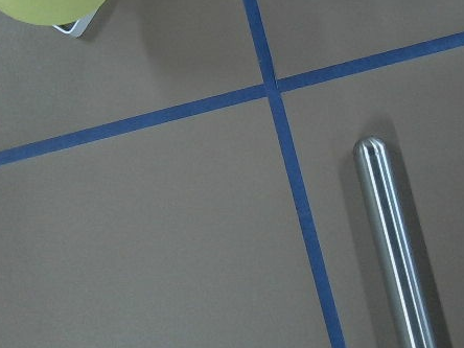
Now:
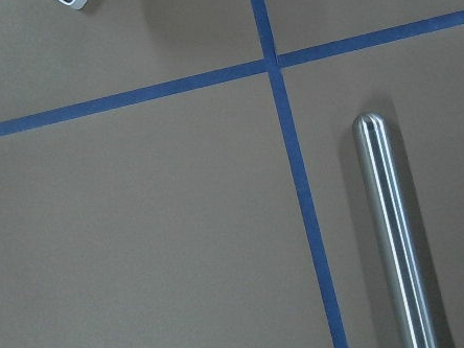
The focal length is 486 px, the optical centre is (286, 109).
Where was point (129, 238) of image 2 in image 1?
[131, 266]
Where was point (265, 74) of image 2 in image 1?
[265, 99]
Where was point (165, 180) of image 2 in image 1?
[166, 207]
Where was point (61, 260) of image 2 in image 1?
[63, 289]
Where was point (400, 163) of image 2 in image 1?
[402, 186]
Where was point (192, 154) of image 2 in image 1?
[193, 180]
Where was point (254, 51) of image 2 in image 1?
[253, 76]
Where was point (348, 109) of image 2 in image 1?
[349, 133]
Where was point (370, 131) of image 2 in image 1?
[371, 155]
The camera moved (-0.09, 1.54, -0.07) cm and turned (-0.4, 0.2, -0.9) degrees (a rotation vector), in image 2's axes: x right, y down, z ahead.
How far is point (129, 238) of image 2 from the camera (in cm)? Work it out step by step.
In image 1: (131, 266)
Lens distortion: small
Without the rotation = (131, 266) rotated by (0.4, -0.2, 0.9) degrees = (127, 260)
Disparity in y = 260 - 238 = 22 px
Pixels from centre = 260 - 109 = 151 px
Depth = (focal length * move down - pixels from centre * move ahead) / disparity = (486 * 1.54 - 151 * (-0.07)) / 22 = (748.44 - (-10.57)) / 22 = 759.01 / 22 = 34.5 cm
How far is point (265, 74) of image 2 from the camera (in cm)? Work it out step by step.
In image 1: (265, 99)
Lens distortion: small
Without the rotation = (265, 99) rotated by (0.4, -0.2, 0.9) degrees = (263, 95)
Disparity in y = 95 - 74 = 21 px
Pixels from centre = 95 - 109 = -14 px
Depth = (focal length * move down - pixels from centre * move ahead) / disparity = (486 * 1.54 - (-14) * (-0.07)) / 21 = (748.44 - 0.98) / 21 = 747.46 / 21 = 35.6 cm
